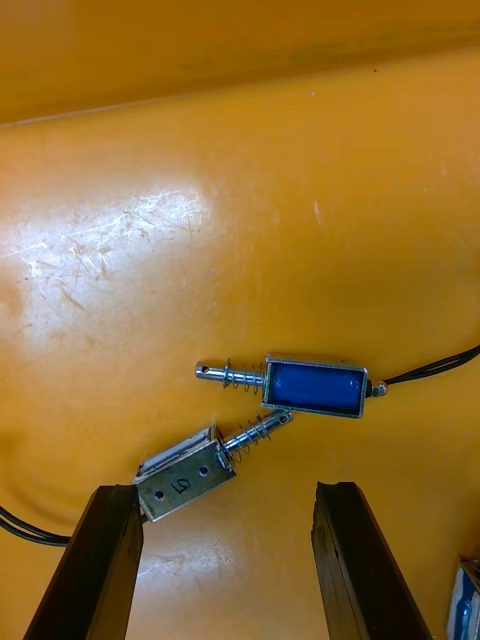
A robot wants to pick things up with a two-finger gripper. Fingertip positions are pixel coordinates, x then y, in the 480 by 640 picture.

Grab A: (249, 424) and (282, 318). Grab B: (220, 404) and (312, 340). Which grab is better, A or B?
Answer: A

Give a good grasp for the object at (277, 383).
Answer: [[302, 436], [313, 320]]

